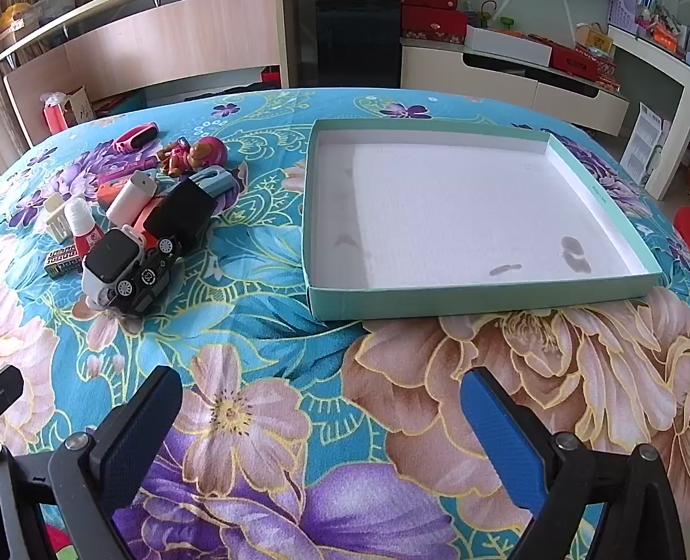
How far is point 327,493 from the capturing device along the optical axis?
14.1 centimetres

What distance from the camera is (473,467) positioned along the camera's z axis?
0.15 meters

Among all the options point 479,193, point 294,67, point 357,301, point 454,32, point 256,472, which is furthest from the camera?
point 454,32

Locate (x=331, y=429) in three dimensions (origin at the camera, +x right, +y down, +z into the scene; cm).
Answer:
(-0.6, 7.7, 16.3)

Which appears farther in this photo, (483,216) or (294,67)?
(294,67)

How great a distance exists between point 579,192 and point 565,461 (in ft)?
1.14

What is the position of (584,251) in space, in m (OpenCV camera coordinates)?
(0.216, -0.024, 0.249)

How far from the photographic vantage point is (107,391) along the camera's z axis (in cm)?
16.5

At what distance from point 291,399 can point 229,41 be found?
1570mm

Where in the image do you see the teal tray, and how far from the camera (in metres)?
(481, 300), 0.198 metres

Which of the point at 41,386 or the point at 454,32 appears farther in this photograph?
the point at 454,32

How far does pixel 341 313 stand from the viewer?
19.9cm

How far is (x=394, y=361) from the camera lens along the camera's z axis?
19.0cm

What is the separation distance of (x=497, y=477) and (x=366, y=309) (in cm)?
12.2

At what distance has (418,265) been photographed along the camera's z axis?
0.24 meters

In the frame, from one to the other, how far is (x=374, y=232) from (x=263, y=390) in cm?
14.4

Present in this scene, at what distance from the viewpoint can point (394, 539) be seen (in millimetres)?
126

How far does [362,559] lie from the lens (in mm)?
119
